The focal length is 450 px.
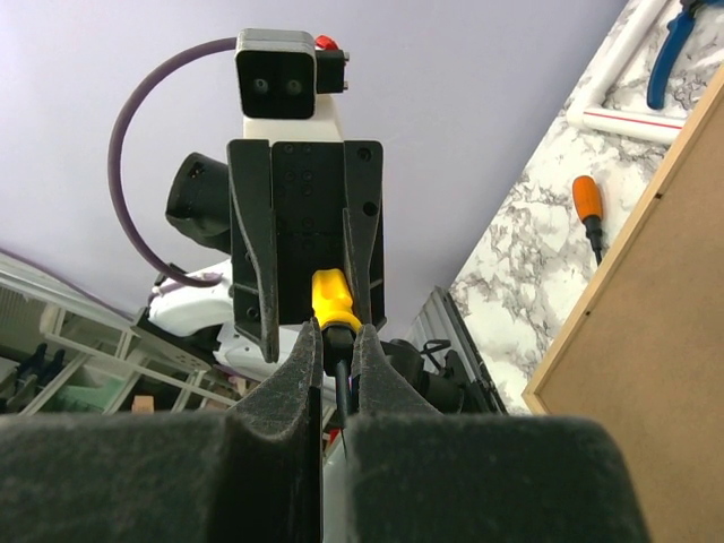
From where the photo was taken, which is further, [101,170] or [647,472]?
[101,170]

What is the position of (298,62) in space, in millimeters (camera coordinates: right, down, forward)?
(-36, -112, 233)

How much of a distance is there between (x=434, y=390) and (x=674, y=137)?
0.379 m

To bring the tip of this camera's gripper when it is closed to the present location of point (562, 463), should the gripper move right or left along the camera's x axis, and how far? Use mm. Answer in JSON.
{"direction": "right", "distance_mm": 20}

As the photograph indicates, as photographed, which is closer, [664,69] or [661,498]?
[661,498]

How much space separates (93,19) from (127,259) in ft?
1.222

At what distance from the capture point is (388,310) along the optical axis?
0.872m

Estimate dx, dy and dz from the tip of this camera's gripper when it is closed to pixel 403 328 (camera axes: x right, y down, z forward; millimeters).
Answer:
(81, 88, 741)

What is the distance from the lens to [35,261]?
0.769 metres

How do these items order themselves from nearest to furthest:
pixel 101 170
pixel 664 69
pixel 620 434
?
pixel 620 434, pixel 664 69, pixel 101 170

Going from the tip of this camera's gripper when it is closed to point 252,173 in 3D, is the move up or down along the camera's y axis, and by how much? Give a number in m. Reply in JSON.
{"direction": "up", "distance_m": 0.070}

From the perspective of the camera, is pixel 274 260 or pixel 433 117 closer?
pixel 274 260

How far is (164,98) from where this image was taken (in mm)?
668

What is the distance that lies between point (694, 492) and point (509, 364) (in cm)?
26.3

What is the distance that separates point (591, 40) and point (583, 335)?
1.705ft

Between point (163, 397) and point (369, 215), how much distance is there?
9.225 ft

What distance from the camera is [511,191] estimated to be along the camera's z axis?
72.5 cm

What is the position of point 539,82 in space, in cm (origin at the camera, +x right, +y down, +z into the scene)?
(27.8, -31.0, 70.6)

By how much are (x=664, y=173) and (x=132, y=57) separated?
0.700 m

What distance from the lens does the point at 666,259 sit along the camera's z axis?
356mm

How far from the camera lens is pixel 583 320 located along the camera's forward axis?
1.395ft

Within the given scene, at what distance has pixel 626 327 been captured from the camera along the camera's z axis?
375 millimetres

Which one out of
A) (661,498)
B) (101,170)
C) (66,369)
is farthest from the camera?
(66,369)

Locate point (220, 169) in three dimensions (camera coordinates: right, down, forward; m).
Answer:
(-0.105, -0.076, 0.318)

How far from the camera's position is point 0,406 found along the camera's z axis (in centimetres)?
227.0

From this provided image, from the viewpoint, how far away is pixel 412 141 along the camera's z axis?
74.0cm

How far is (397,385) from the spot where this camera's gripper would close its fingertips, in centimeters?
5.9
